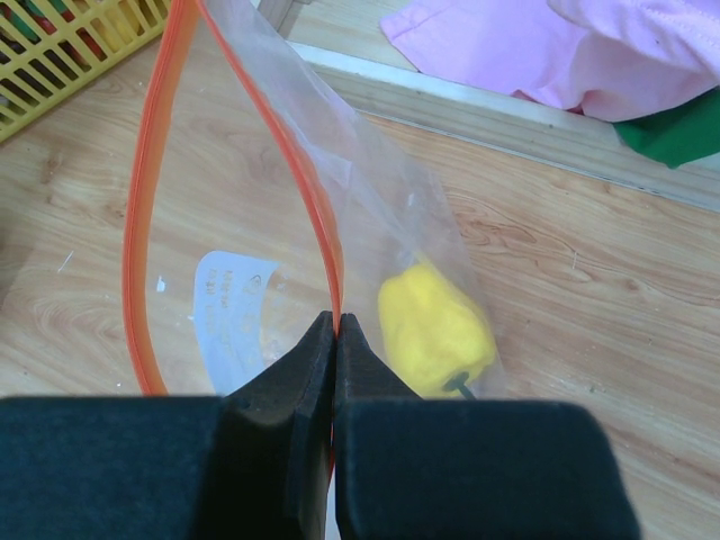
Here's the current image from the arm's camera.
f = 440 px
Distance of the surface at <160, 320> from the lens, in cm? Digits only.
36.4
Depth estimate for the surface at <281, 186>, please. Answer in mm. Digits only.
386
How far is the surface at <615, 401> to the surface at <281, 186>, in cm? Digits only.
31.7
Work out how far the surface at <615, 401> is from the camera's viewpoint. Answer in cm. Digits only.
32.2
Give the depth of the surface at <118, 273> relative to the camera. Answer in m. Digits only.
0.377
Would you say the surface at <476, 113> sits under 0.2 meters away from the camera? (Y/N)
N
